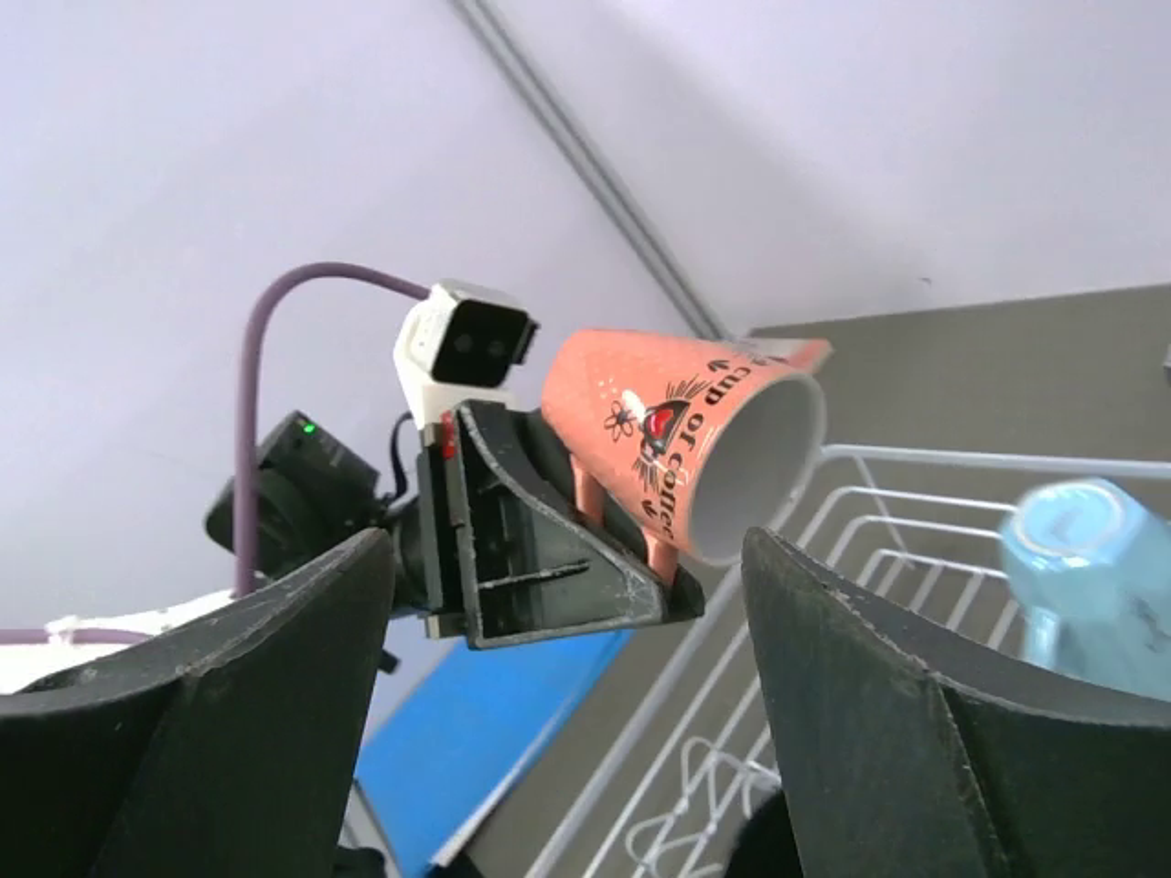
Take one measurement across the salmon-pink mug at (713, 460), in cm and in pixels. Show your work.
True size ~ 8.3 cm
Edge pixels: (572, 453), (811, 465)
Size in the image = sqrt((811 - 572)**2 + (465 - 453)**2) = 239 px
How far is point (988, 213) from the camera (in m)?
0.64
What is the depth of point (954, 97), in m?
0.58
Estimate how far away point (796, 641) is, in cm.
11.2
